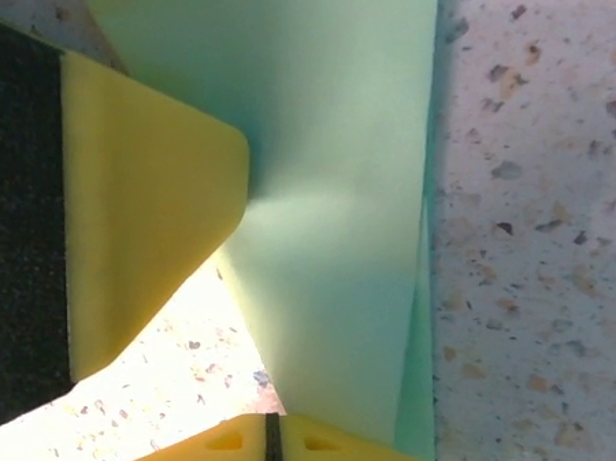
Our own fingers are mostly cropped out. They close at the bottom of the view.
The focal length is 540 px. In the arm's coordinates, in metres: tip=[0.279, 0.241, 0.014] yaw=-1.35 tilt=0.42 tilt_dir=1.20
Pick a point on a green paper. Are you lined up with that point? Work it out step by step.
Green paper: at (281, 19)
Going straight down, the gripper lands at: (286, 421)
Error right in the image ≈ 0.000 m
Error up in the image ≈ 0.070 m
Image right, in the arm's axes = (cos(yaw), sin(yaw)) = (cos(-1.35), sin(-1.35)) = (0.219, -0.976)
Image up, in the arm's axes = (-sin(yaw), cos(yaw)) = (0.976, 0.219)
Move = error right × image right + error up × image up = 0.000 × (0.219, -0.976) + 0.070 × (0.976, 0.219) = (0.068, 0.015) m
New position = tip + move = (0.279, 0.241) + (0.068, 0.015) = (0.347, 0.256) m
Length of the move = √(0.068² + 0.015²) = 0.070 m
Lined up (within 0.02 m)? 0.070 ≥ 0.02, so no
